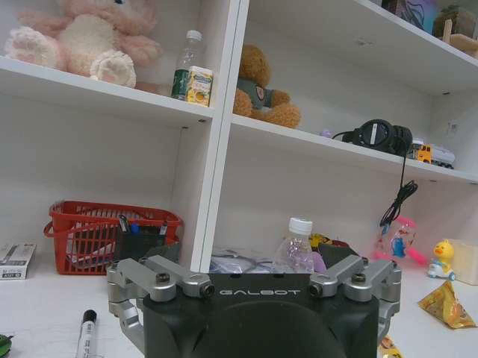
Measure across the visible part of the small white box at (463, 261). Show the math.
Physical size ≈ 12.2 cm
Edge pixels: (463, 242), (463, 281)
Apparent size = 281 - 242 = 39 px
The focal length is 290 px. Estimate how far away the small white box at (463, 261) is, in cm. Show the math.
Distance = focal length · physical size / apparent size = 290 · 12.2 / 39 = 90.7 cm
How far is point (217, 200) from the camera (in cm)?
56.7
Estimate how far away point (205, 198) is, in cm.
55.5
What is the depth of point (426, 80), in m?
1.04
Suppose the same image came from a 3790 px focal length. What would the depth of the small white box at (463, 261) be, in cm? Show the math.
Distance = focal length · physical size / apparent size = 3790 · 12.2 / 39 = 1185.6 cm
